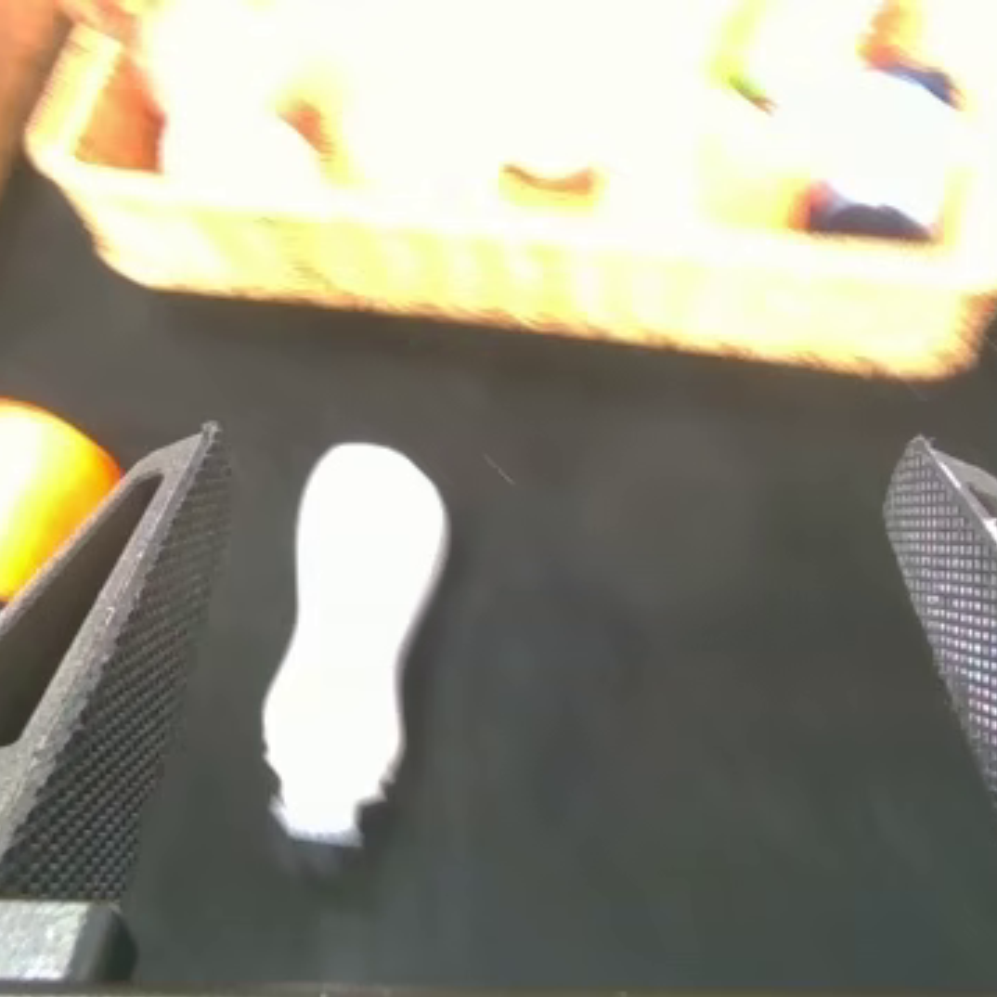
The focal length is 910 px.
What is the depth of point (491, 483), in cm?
38.0
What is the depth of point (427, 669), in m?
0.351
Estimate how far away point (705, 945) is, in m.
0.306
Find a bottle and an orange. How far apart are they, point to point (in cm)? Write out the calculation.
Bottle: at (371, 527), depth ~ 34.0 cm
Orange: at (1, 483), depth ~ 32.3 cm
Gap across the image ~ 13.2 cm
Depth gap = 34.0 - 32.3 = 1.7 cm
Distance = sqrt(gap across the image**2 + depth gap**2) = sqrt(13.2**2 + 1.7**2) = 13.3 cm
